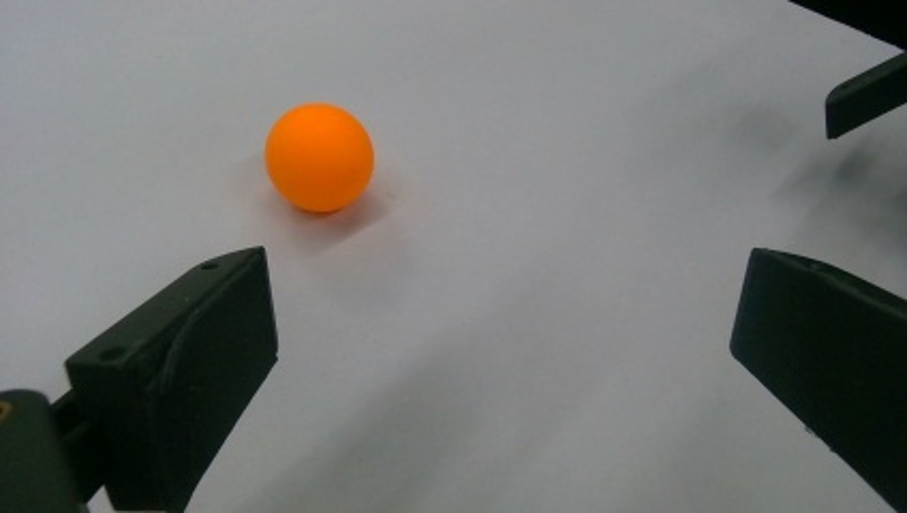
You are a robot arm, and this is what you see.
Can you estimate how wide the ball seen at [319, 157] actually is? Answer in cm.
around 3.8 cm
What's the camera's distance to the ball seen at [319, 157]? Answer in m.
around 0.164 m
